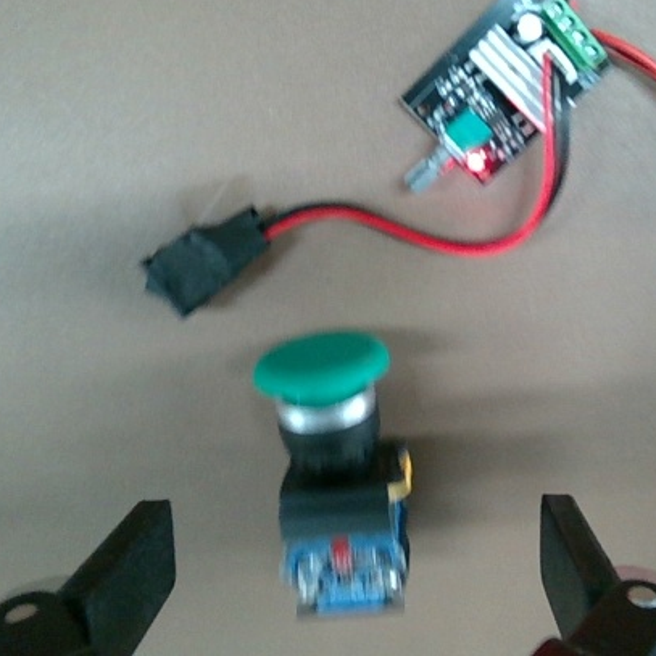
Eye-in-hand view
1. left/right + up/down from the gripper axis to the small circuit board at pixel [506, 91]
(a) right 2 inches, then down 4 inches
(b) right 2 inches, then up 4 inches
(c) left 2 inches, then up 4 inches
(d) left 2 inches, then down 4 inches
(b)
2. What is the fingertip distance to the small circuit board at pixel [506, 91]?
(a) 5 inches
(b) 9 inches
(a)
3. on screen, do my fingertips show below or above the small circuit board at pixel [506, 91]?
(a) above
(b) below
(b)
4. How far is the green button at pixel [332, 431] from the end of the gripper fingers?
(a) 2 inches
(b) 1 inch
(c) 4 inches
(b)
